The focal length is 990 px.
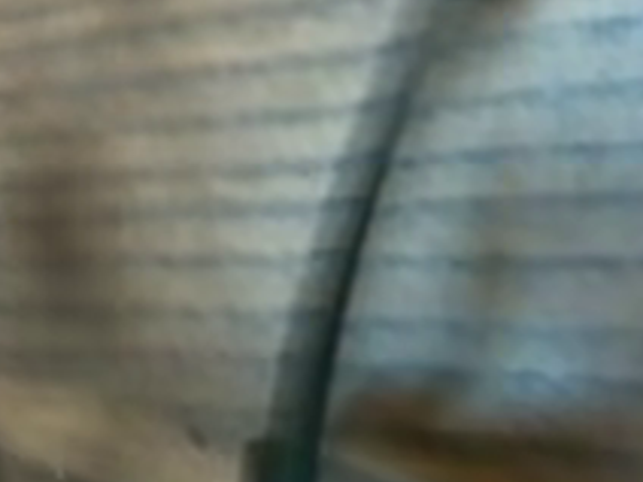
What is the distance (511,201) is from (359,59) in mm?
28

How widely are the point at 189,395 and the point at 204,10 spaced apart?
0.06 meters

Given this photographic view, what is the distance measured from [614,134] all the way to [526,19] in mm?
18

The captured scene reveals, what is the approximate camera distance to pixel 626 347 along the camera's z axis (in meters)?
0.13

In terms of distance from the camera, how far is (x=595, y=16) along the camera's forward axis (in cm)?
13.1

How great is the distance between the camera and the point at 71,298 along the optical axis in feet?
0.49

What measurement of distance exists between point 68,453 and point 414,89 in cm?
7.3

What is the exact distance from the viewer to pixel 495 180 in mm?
134

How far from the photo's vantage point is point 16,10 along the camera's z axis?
0.504ft

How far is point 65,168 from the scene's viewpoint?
0.492 ft

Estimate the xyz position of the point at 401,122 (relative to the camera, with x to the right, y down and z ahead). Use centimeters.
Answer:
(1.0, -1.6, 13.7)

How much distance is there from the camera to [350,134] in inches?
5.46

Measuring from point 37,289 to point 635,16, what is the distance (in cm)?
9.2

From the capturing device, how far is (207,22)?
0.14 m

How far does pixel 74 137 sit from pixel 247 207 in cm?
3.1

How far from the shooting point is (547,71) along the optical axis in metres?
0.13

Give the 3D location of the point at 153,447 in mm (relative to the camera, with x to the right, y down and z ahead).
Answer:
(-25, 30, 144)

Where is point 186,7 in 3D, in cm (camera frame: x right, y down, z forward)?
(-2.0, -3.5, 14.6)
